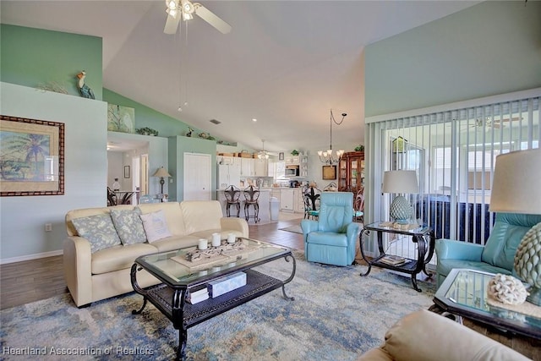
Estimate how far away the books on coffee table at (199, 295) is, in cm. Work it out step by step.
Edge pixels: (186, 299), (208, 293)
Actual size ≈ 18.7 cm
Size in pixels = √((208 - 186)² + (299 - 293)²) = 23 px
Focal length ≈ 260 px
Depth = focal length × actual size / size in pixels = 260 × 18.7 / 23 = 211.4 cm
